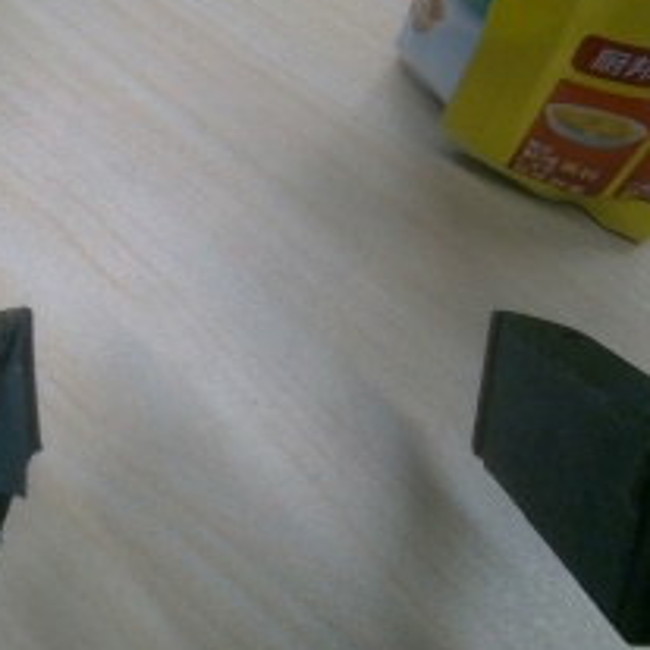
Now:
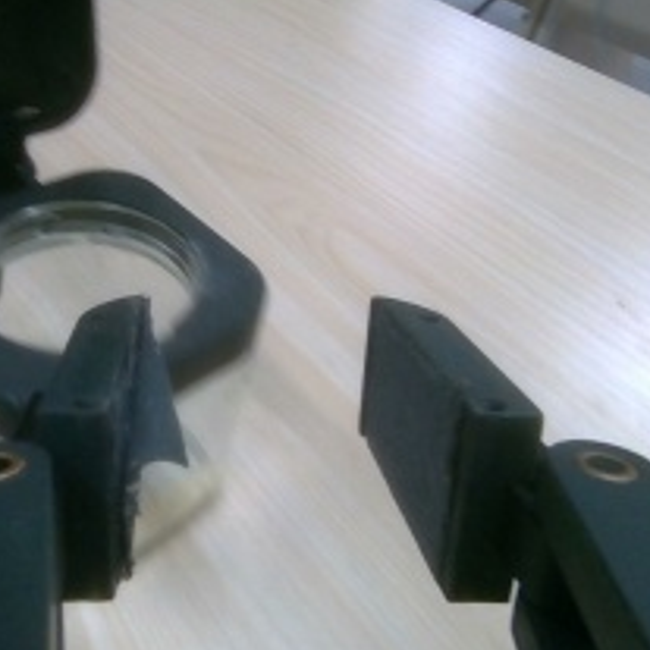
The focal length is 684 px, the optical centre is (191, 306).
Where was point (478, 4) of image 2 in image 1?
out of view
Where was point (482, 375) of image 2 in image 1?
on the gripper
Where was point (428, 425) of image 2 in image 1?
on the gripper
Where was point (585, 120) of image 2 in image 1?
out of view
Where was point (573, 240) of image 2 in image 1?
out of view
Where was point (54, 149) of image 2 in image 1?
out of view
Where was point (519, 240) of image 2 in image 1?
out of view
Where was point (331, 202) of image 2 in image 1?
out of view
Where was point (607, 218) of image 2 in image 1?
out of view
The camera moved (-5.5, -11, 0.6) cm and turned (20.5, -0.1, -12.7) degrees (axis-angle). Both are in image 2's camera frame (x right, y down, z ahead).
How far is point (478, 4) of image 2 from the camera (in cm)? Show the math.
Same point in image 1: out of view, so can't triangulate
Depth ≈ 182.7 cm
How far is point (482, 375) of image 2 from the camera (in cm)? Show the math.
Same point in image 1: it moves with the camera, so can't triangulate
Depth ≈ 7.8 cm
